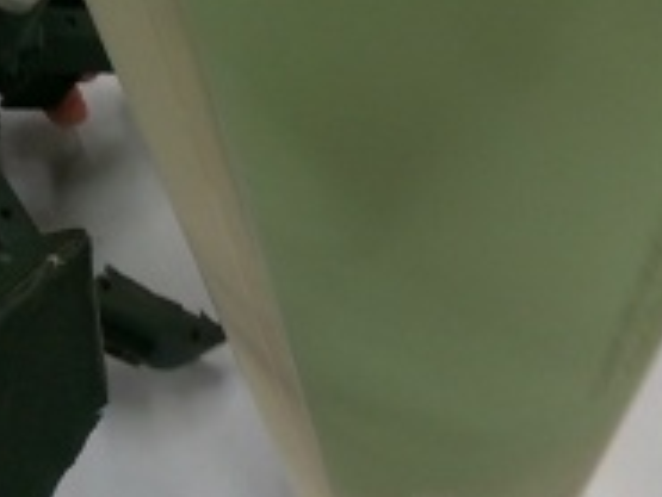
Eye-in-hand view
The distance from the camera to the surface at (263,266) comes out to 81 mm.
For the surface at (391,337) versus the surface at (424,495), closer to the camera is the surface at (391,337).
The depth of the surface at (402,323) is 80 mm.
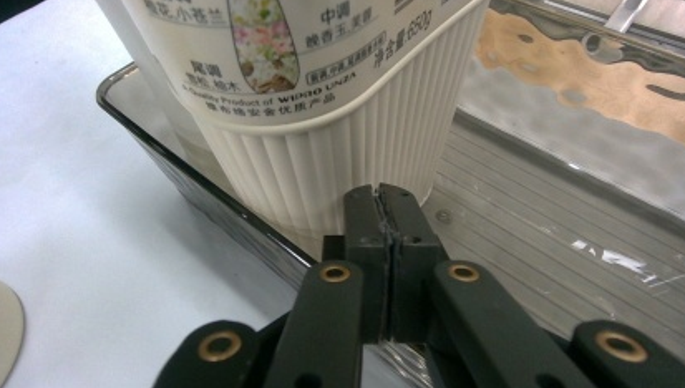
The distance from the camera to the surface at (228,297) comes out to 174 mm.
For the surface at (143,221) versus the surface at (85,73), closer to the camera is the surface at (143,221).
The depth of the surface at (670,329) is 157 mm.
